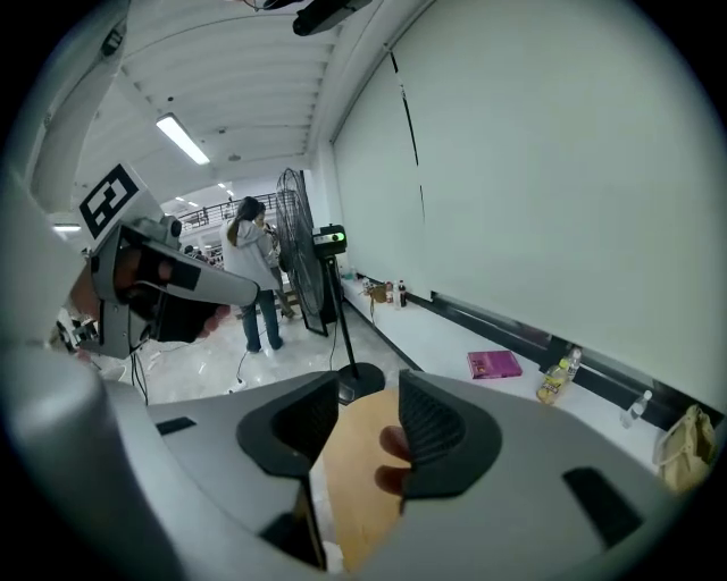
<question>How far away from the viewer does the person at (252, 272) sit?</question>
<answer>1.34m.</answer>
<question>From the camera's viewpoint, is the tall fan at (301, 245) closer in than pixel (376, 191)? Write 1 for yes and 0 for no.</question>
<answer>1</answer>
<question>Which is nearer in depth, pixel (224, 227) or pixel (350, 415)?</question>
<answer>Pixel (350, 415).</answer>
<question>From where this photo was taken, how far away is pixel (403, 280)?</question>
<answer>1.43m.</answer>
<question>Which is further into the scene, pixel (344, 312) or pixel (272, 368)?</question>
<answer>Pixel (344, 312).</answer>
